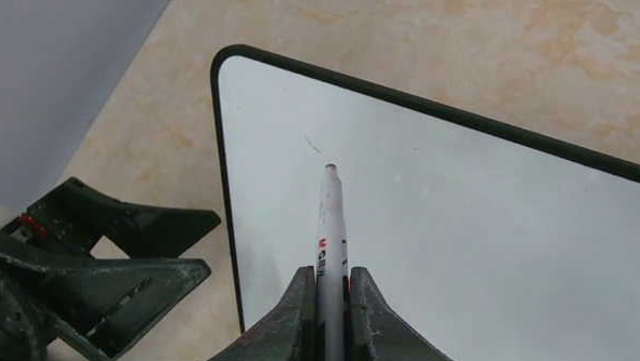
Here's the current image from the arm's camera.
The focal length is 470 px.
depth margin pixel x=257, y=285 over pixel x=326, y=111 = 116 mm.
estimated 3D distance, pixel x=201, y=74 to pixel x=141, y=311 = 339 mm.
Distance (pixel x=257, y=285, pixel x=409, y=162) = 182 mm.
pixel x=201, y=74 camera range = 560 mm.
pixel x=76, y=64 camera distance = 613 mm.
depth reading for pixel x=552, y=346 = 220 mm.
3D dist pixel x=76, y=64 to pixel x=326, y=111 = 498 mm.
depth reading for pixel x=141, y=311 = 291 mm.
